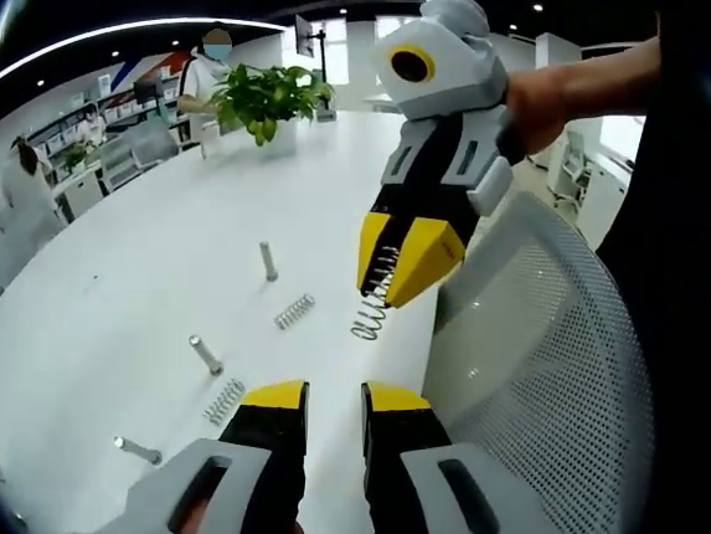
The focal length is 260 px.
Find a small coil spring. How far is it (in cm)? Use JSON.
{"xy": [294, 312], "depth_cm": 30.1}
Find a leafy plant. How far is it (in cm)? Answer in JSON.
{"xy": [256, 98], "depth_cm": 62.3}
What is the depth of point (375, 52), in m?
0.12
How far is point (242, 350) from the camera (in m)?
0.26
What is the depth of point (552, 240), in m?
0.18
